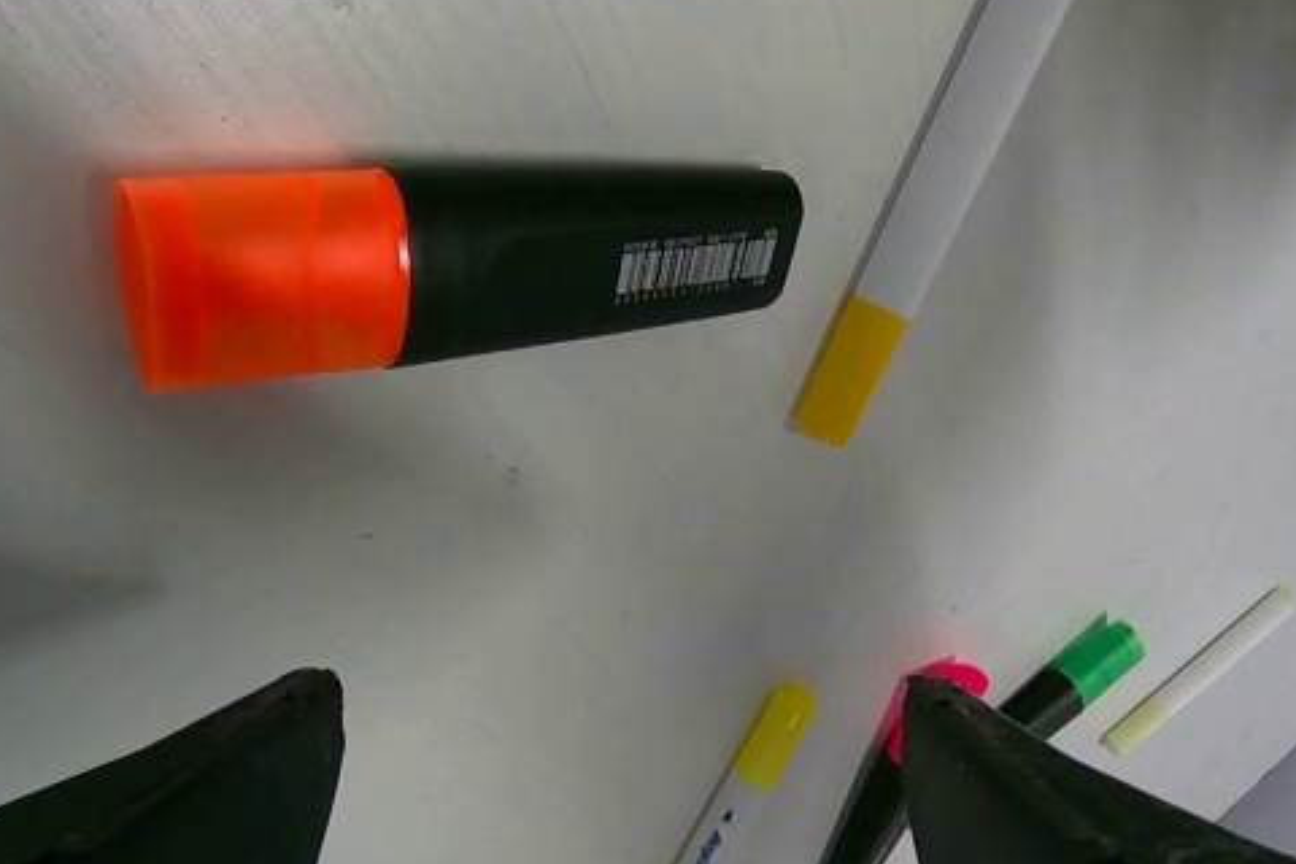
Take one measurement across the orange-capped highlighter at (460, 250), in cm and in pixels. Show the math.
Actual size ≈ 2.5 cm
Edge pixels: (456, 166), (465, 355)
Apparent size = sqrt((465 - 456)^2 + (355 - 166)^2) = 189 px
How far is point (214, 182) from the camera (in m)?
0.124
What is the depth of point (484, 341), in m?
0.152
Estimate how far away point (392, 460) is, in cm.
17.3
